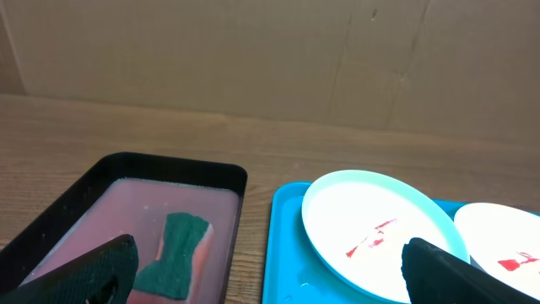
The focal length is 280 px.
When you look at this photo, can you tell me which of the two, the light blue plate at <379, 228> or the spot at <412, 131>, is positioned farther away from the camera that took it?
spot at <412, 131>
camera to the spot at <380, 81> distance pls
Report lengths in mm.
592
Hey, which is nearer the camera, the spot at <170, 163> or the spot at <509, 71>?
spot at <170, 163>
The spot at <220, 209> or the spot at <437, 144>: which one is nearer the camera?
spot at <220, 209>
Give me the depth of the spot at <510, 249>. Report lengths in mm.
334
